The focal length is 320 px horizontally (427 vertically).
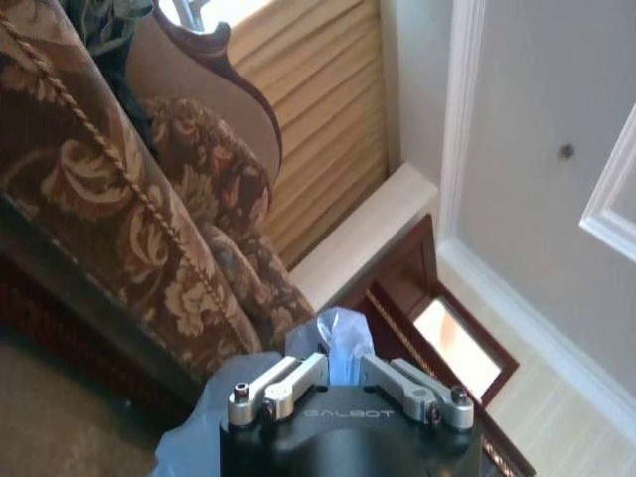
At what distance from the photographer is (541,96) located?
2.075 meters

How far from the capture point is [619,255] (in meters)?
2.102

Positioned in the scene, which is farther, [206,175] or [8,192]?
[206,175]

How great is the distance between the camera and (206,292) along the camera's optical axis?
3.009 feet

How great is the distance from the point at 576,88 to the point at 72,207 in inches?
95.56

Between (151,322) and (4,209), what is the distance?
0.329 metres

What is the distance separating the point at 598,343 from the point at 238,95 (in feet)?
9.787

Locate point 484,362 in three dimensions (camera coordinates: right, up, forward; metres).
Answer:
(1.446, -0.795, 2.883)

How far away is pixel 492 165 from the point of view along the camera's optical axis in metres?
2.644

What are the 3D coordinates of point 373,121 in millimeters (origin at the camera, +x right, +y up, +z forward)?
(507, 918, 3249)

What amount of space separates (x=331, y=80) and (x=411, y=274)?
1.468 metres

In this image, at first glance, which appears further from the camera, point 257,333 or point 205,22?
point 205,22

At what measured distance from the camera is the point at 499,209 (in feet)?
9.169

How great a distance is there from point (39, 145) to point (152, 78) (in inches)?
38.48

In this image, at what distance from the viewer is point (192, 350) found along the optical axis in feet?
3.082

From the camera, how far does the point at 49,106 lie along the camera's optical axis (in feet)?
1.763

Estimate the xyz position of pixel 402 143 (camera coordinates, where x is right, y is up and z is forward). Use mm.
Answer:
(800, 747, 3221)

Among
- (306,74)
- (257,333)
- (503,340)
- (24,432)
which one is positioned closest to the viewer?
(24,432)

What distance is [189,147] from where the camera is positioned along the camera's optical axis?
1.345m

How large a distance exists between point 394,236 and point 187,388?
2.145 metres

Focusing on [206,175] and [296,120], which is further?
[296,120]

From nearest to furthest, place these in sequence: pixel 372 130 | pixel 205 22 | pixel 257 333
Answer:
pixel 257 333, pixel 205 22, pixel 372 130

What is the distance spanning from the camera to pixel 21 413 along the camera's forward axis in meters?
0.710
